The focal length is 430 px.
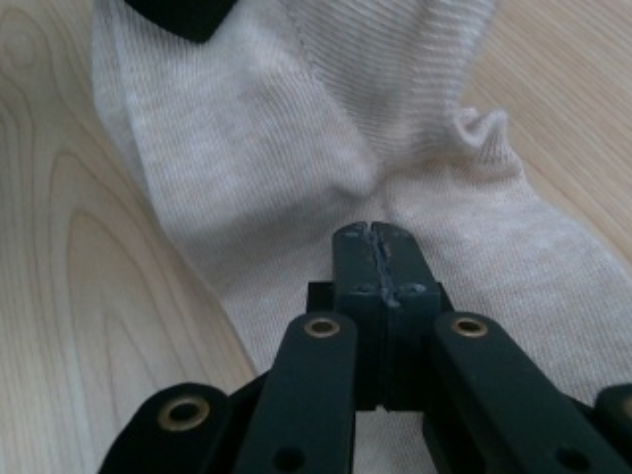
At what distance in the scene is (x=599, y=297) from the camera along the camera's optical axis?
85mm

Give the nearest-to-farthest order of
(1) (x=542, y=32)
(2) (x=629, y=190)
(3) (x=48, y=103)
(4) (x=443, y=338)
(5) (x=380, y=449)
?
(4) (x=443, y=338) < (5) (x=380, y=449) < (2) (x=629, y=190) < (1) (x=542, y=32) < (3) (x=48, y=103)

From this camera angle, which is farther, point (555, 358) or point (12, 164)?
point (12, 164)

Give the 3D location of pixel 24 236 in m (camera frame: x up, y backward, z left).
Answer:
(0.000, -0.140, 0.093)

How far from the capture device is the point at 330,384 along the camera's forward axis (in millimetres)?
57

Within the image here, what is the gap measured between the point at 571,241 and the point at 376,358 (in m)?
0.05

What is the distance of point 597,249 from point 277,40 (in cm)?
8.3

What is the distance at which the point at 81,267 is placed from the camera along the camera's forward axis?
0.13 m

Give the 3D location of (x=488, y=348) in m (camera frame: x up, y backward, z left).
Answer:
(-0.017, -0.063, -0.026)

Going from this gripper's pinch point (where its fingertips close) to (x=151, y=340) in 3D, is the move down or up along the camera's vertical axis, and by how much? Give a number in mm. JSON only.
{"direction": "down", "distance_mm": 22}

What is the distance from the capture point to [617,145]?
121 mm

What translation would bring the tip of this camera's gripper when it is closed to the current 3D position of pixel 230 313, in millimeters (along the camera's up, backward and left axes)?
(-14, -4, 37)

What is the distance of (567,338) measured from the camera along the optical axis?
0.272 feet

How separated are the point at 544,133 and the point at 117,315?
136mm

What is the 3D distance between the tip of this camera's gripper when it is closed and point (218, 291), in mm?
42

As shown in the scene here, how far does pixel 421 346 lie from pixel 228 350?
58 millimetres

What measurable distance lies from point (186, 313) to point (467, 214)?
0.08 meters

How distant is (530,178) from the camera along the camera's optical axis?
119mm

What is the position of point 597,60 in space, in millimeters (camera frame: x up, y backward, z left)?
(58, -136, -92)

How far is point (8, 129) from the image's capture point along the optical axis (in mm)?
163

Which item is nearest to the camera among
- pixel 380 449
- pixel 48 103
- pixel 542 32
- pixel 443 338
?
pixel 443 338

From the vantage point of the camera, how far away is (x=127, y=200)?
5.51 inches

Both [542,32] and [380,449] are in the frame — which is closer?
[380,449]

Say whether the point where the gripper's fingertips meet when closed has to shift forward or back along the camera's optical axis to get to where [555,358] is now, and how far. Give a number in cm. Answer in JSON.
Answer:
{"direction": "back", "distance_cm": 3.0}

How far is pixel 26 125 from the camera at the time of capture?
163 millimetres

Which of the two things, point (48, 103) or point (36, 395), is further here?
point (48, 103)

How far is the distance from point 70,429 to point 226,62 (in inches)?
3.85
